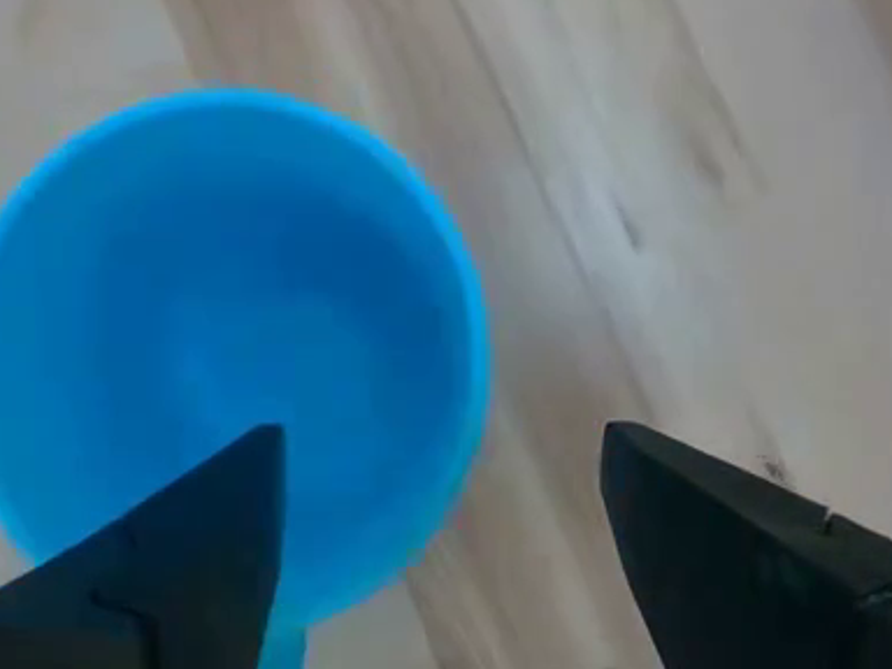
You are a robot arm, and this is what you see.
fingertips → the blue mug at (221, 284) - 0.101 m
